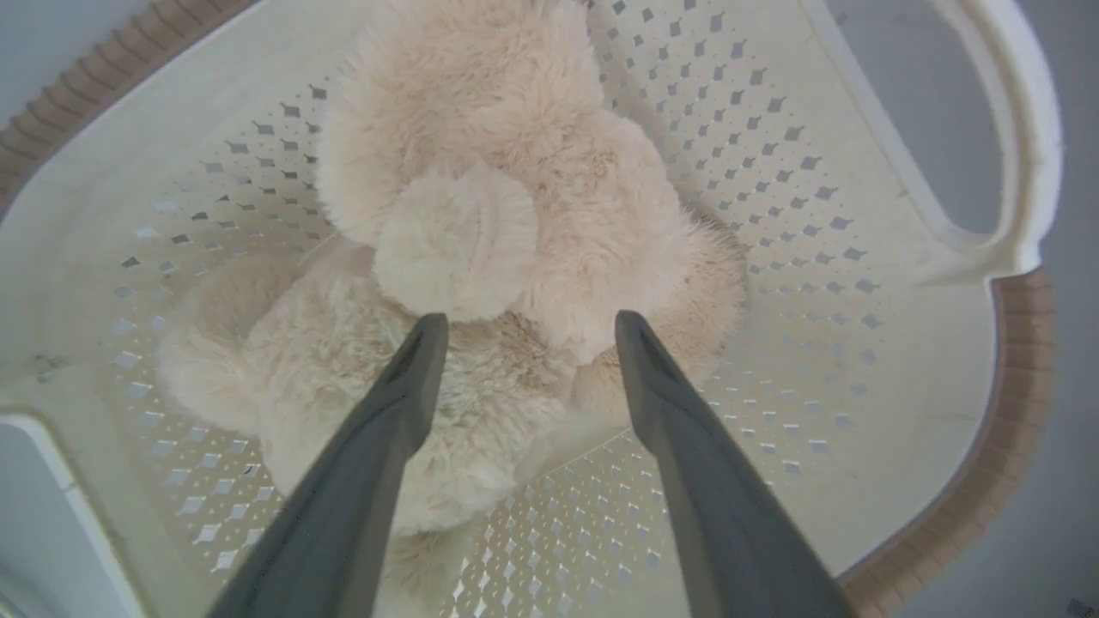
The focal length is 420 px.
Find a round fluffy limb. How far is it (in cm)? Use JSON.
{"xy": [455, 240], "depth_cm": 12.5}
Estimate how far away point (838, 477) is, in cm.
13.8
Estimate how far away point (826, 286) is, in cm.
17.1
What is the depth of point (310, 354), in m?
0.137
